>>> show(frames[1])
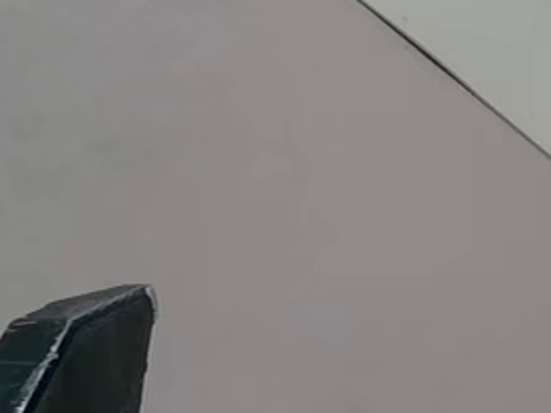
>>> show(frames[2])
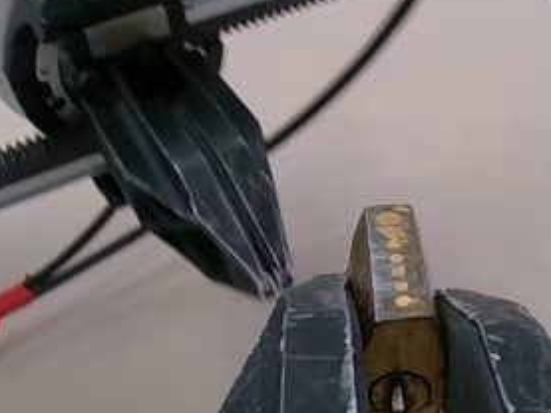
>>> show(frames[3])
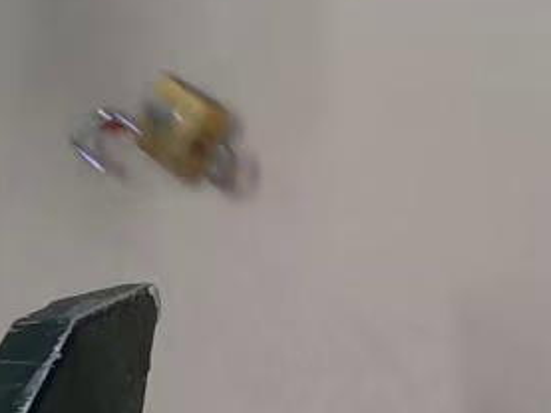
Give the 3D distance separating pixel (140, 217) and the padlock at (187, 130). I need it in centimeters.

2.9 centimeters.

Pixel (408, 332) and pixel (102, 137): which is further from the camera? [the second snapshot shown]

Pixel (102, 137).

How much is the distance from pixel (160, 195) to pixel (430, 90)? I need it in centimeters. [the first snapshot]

10.7 centimeters.

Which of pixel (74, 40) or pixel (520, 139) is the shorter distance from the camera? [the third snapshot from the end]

Pixel (520, 139).

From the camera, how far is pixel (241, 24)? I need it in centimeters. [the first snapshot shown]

32.3 centimeters.

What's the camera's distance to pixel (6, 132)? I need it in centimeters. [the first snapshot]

28.8 centimeters.

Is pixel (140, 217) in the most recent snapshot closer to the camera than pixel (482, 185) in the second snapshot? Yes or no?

Yes.

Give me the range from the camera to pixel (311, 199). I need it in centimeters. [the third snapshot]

20.5 centimeters.

